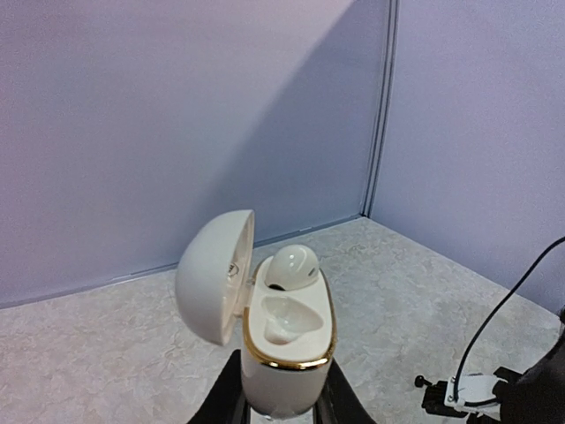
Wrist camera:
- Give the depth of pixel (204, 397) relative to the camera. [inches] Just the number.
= 14
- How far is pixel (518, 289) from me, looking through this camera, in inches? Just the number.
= 25
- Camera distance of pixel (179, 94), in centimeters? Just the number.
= 53
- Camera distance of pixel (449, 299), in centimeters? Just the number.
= 58
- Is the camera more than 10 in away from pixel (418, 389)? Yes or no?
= Yes
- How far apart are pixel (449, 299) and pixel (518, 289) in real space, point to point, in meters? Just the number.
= 0.29
